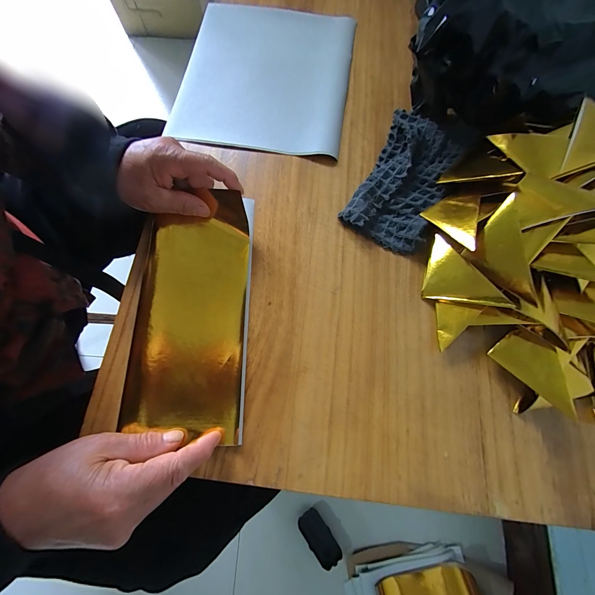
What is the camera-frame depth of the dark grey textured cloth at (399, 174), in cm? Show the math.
Edge pixels: (452, 120), (382, 247)
Physical size across the view ~ 16.3 cm
Apparent size = sqrt((452 - 382)**2 + (247 - 120)**2) = 145 px
Focal length ~ 270 px
Depth = focal length * physical size / apparent size = 270 * 16.3 / 145 = 30.4 cm
